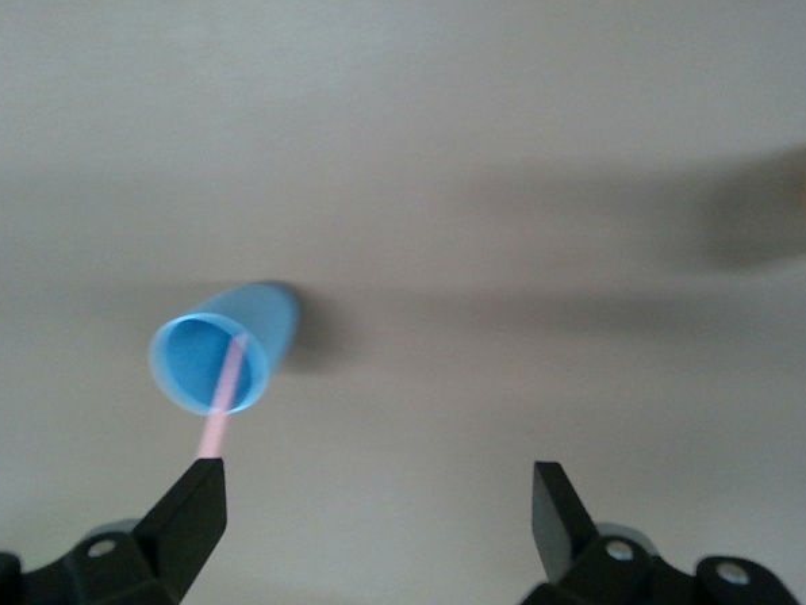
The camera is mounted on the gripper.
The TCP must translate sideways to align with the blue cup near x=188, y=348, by 163 mm left.
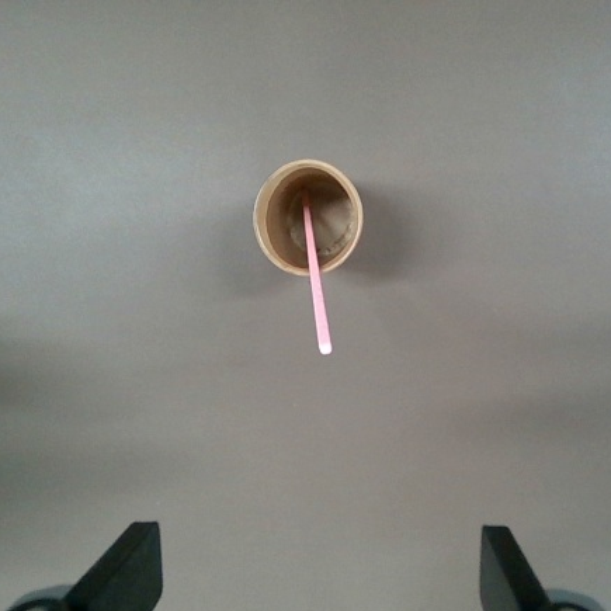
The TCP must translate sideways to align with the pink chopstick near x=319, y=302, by 16 mm left.
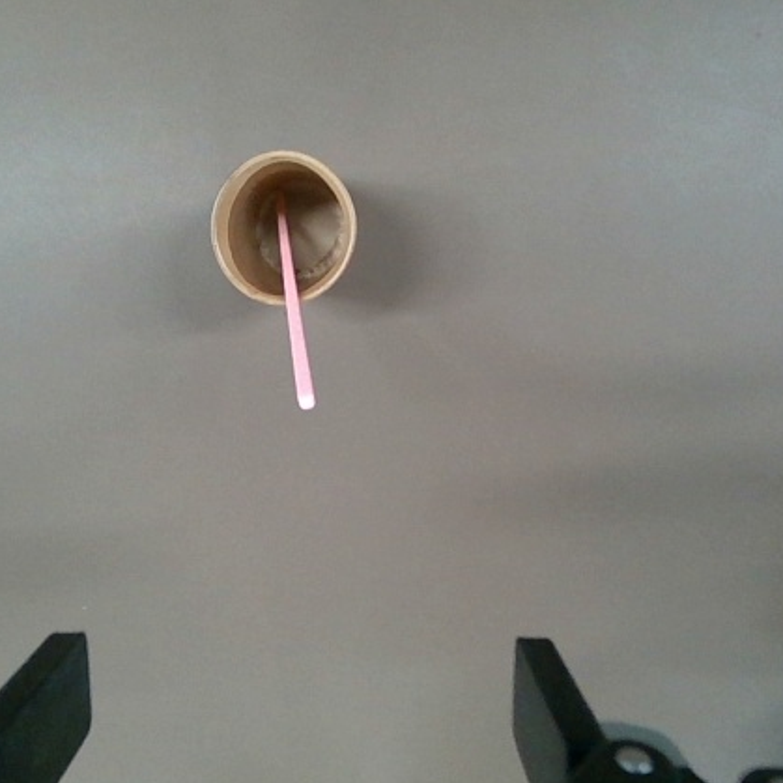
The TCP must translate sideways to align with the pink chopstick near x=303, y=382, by 12 mm left.
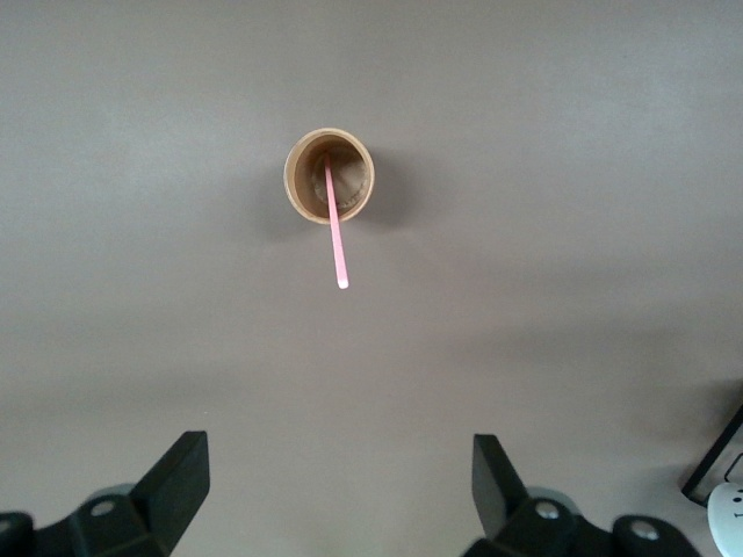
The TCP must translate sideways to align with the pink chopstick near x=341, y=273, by 12 mm left.
